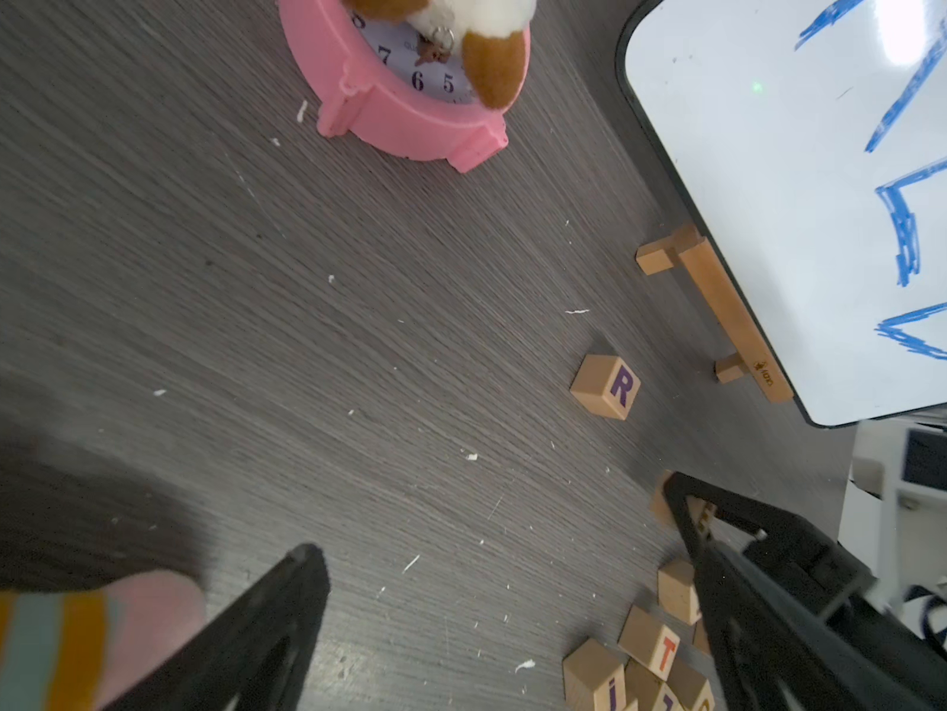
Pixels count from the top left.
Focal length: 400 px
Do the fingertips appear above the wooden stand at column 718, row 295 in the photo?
No
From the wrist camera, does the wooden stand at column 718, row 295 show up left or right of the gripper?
Right
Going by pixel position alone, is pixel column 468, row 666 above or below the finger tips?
Below
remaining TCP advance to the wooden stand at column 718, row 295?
20.8 centimeters
